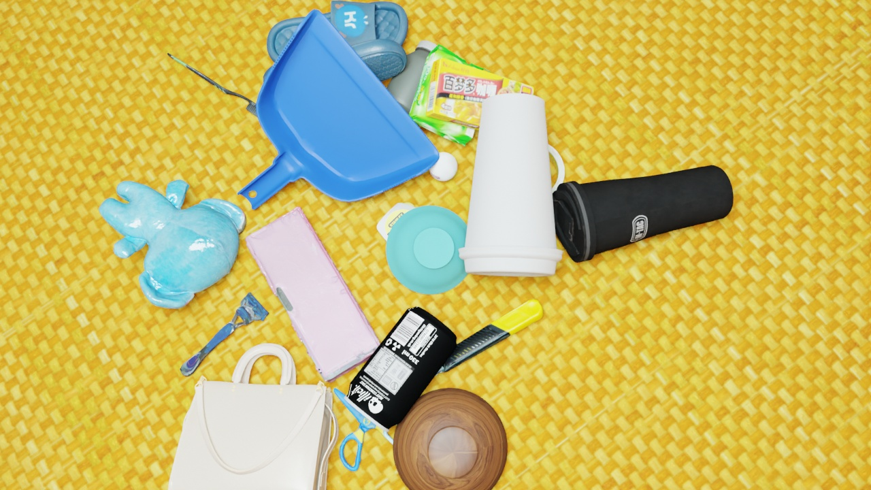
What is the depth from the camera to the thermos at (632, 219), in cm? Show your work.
Opposite edges: (555, 222), (733, 202)
Real size across the line of sight ≈ 23.5 cm
Apparent size = sqrt((733 - 555)^2 + (222 - 202)^2) = 179 px
Focal length ≈ 620 px
Distance = focal length * real size / apparent size = 620 * 23.5 / 179 = 81.4 cm
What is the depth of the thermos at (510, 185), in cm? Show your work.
Opposite edges: (510, 94), (510, 276)
Real size across the line of sight ≈ 23.4 cm
Apparent size = 276 - 94 = 182 px
Distance = focal length * real size / apparent size = 620 * 23.4 / 182 = 79.7 cm
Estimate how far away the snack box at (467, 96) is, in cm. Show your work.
Opposite edges: (433, 64), (533, 93)
Real size across the line of sight ≈ 14.2 cm
Apparent size = sqrt((533 - 433)^2 + (93 - 64)^2) = 104 px
Distance = focal length * real size / apparent size = 620 * 14.2 / 104 = 84.7 cm
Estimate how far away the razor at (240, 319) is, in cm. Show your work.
Opposite edges: (256, 299), (186, 376)
Real size across the line of sight ≈ 14.3 cm
Apparent size = sqrt((256 - 186)^2 + (376 - 299)^2) = 104 px
Distance = focal length * real size / apparent size = 620 * 14.3 / 104 = 85.2 cm
